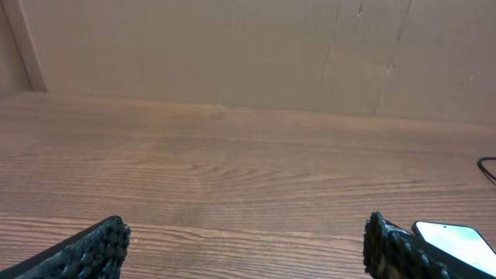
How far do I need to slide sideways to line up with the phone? 246 mm to the right
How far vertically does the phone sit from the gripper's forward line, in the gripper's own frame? 164 mm down
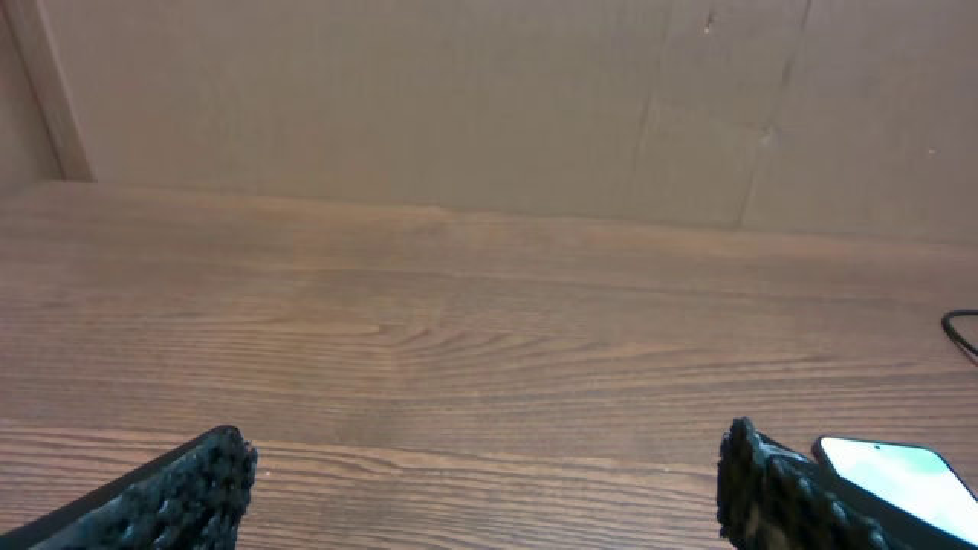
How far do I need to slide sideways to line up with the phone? 247 mm to the right
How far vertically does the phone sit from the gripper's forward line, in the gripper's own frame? 164 mm down
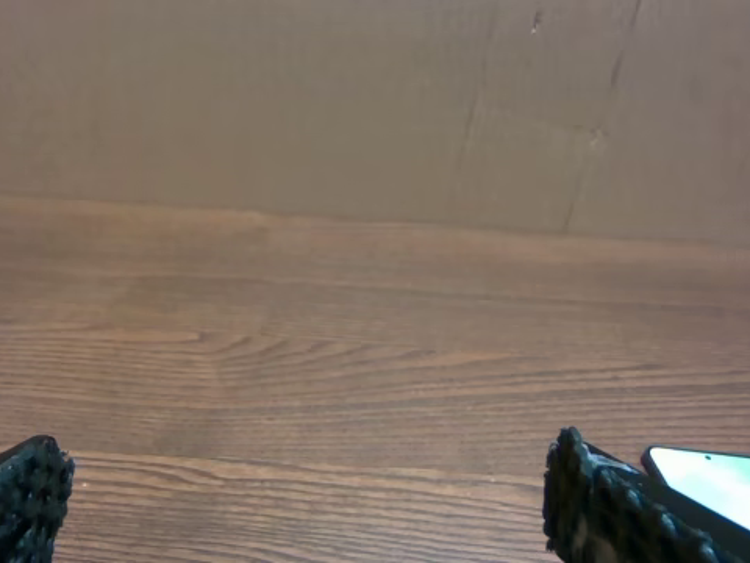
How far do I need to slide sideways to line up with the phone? 246 mm to the right
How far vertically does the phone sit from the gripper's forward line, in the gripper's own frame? 164 mm down
